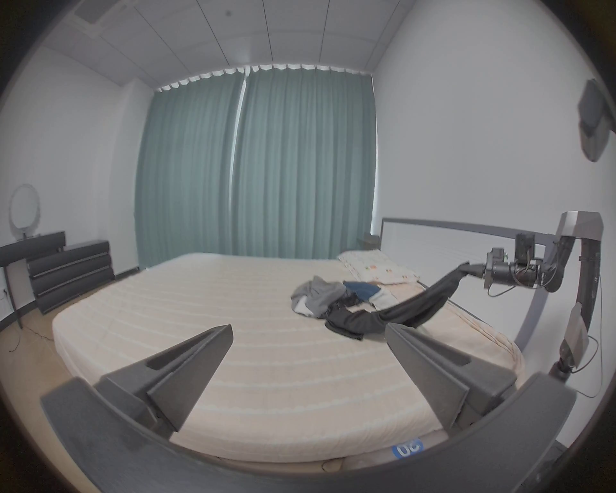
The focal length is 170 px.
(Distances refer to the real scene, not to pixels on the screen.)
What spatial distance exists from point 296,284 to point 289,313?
0.329 m

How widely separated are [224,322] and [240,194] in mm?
1582

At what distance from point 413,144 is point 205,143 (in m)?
2.227

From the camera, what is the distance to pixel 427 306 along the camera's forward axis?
0.402 meters

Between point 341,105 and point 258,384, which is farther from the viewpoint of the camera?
point 341,105

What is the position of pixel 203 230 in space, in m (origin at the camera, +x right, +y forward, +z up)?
(-1.268, 1.845, 0.189)

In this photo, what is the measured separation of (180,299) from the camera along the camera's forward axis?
68.2 centimetres

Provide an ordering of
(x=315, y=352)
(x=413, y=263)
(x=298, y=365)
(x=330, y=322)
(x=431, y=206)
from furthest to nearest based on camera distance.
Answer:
(x=413, y=263)
(x=431, y=206)
(x=330, y=322)
(x=315, y=352)
(x=298, y=365)

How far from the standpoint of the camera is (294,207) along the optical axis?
1.857m

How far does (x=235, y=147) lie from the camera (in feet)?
5.548

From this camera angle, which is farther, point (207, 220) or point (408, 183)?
point (207, 220)

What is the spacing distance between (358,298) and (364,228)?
136.6cm

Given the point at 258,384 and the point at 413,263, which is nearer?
the point at 258,384

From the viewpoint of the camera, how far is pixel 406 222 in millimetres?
1205

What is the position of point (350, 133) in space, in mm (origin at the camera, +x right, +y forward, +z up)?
(515, 1733, 1350)

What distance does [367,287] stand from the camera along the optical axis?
785 millimetres

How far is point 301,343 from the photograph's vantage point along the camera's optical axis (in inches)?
20.44

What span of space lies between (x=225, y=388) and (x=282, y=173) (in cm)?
188.5

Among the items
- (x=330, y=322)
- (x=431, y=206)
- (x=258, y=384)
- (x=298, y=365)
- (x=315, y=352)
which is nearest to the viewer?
(x=258, y=384)

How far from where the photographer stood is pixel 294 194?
6.006 ft

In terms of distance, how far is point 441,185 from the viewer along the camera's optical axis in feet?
2.696

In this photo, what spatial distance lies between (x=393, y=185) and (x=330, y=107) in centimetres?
125.4

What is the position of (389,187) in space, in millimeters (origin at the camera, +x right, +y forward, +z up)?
(817, 1499, 582)
